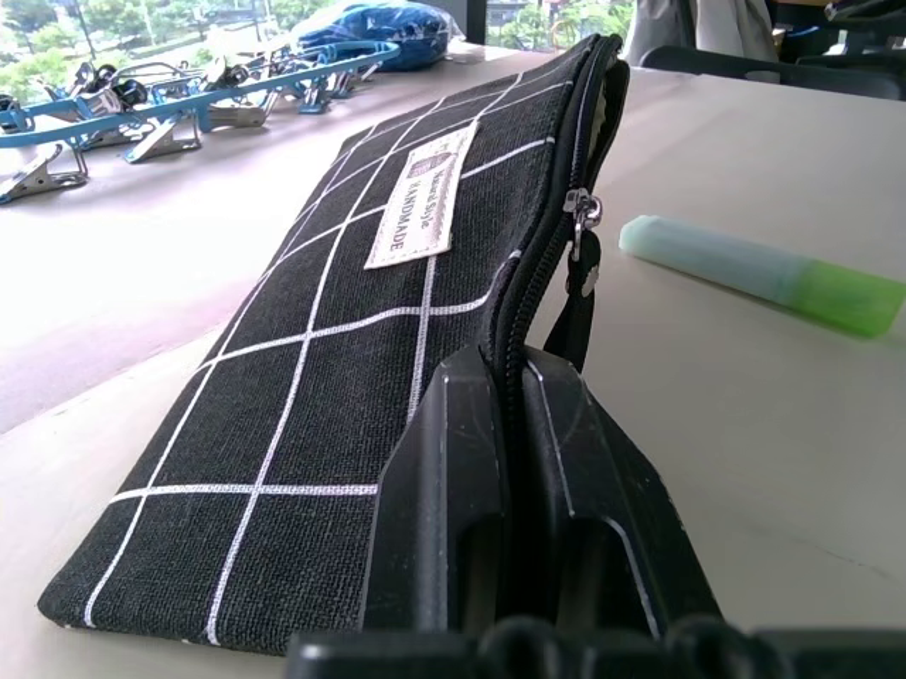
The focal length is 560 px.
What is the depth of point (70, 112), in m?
0.411
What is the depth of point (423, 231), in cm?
14.4
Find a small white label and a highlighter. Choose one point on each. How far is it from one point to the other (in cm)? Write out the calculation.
Small white label: pixel (414, 232), depth ~ 14.6 cm
Highlighter: pixel (854, 300), depth ~ 20.8 cm
Offset in the image plane ~ 16.2 cm
Depth offset = 20.8 - 14.6 = 6.2 cm
Straight-line distance = sqrt(offset in the image plane**2 + depth offset**2) = sqrt(16.2**2 + 6.2**2) = 17.3 cm
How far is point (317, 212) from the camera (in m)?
0.195
